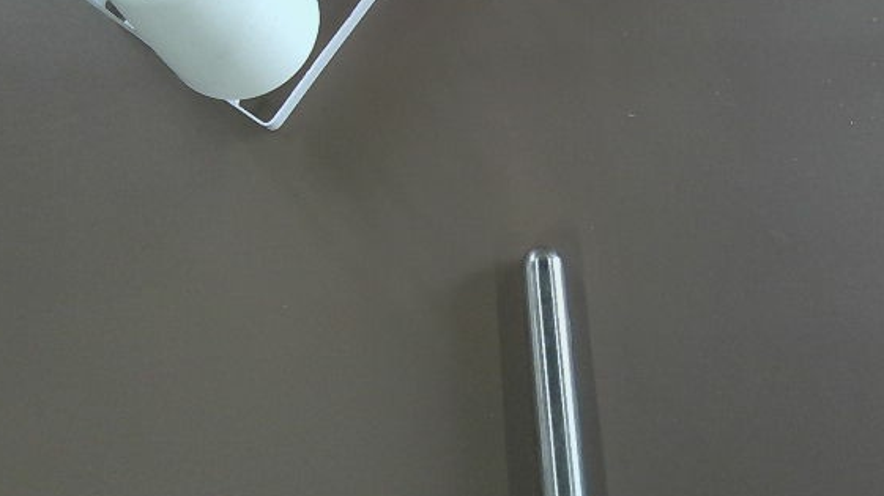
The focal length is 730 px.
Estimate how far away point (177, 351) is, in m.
0.40
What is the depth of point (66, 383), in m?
0.39
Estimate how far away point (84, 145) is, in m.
0.42
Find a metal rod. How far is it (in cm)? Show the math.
Pixel: (564, 492)
Edge pixels: (535, 386), (576, 383)
Size in the image = √((576 - 535)² + (386 - 383)²) = 41 px
Physical size ≈ 2.1 cm
Distance = focal length × physical size / size in the image = 730 × 2.1 / 41 = 37.4 cm
